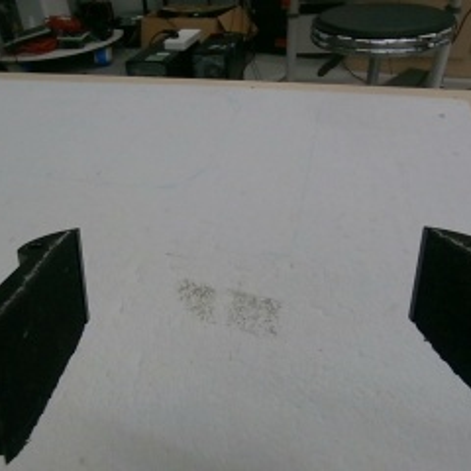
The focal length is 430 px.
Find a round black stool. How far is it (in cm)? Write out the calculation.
Position in the image: (373, 30)
Endpoints: (314, 44), (448, 44)
Apparent size = 448 - 314 = 134 px
True size ≈ 27.6 cm
Depth = focal length × true size / apparent size = 430 × 27.6 / 134 = 88.6 cm
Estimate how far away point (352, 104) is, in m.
0.377
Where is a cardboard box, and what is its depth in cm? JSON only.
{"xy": [230, 22], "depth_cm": 245.9}
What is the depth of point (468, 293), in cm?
8.3
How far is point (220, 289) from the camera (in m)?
0.208
